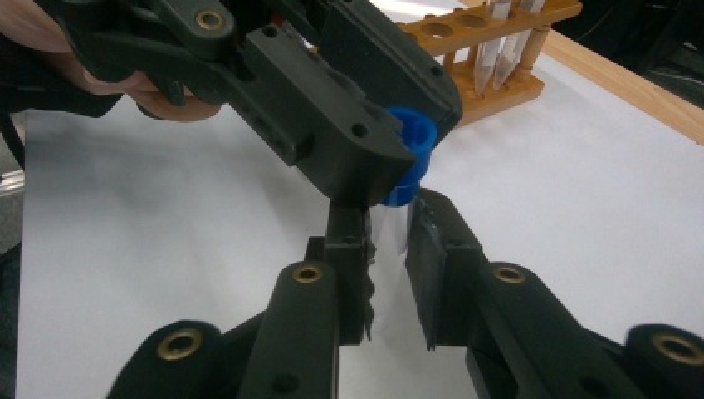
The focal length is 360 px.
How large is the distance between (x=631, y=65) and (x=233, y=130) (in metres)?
1.632

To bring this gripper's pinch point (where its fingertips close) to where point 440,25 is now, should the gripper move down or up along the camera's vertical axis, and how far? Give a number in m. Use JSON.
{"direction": "up", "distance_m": 0.128}

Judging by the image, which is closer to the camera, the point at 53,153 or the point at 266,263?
the point at 266,263

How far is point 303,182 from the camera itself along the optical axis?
271 millimetres

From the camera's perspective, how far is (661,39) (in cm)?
126.7

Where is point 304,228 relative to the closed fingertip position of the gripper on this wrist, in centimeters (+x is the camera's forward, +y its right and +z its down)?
(13.1, -4.0, 1.3)

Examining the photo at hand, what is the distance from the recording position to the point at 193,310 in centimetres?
20.6

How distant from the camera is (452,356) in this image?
0.631 feet

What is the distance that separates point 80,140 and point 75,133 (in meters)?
0.011

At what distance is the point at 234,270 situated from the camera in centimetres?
22.3

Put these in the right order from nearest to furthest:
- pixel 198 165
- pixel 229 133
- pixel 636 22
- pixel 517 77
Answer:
pixel 198 165 < pixel 229 133 < pixel 517 77 < pixel 636 22

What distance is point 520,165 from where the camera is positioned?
0.942 ft

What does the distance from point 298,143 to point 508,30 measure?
23.8 cm

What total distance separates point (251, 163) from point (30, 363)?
17.2 centimetres

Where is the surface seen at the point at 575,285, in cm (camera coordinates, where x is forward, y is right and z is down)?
(22.1, 13.8, 5.3)

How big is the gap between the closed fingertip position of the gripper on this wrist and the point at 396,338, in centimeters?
11.2

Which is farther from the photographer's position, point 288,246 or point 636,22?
point 636,22

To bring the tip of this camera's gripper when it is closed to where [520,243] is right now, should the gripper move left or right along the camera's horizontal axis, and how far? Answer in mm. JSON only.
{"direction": "right", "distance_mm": 104}

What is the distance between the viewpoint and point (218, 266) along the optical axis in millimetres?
224

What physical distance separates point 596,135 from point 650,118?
6.5 cm

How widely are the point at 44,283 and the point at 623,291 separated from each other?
35.0 centimetres

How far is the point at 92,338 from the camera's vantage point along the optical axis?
194 millimetres

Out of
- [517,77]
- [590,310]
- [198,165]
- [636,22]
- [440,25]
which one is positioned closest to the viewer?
[590,310]

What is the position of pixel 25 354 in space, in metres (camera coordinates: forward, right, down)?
(0.189, -0.171, 0.082)

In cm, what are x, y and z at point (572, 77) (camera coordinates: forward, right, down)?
(37.2, 22.9, -12.6)

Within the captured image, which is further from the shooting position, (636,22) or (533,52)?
(636,22)

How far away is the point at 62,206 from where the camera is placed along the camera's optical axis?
25.1 cm
